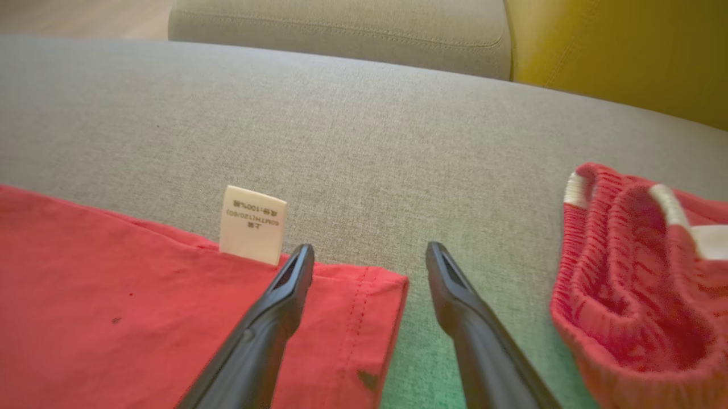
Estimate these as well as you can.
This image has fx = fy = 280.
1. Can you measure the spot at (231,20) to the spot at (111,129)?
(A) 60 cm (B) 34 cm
(B)
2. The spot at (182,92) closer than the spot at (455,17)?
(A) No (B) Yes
(B)
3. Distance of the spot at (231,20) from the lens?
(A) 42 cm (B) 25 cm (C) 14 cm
(A)
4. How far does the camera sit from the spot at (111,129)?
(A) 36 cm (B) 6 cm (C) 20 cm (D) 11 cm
(C)
